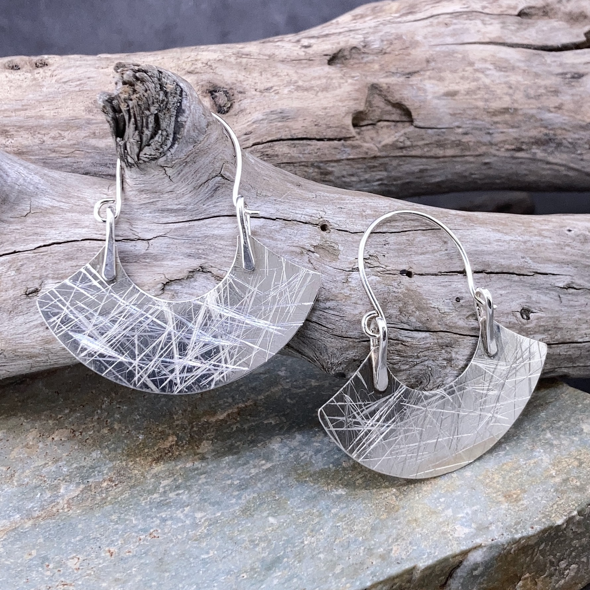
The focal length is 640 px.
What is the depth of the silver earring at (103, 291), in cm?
10.8
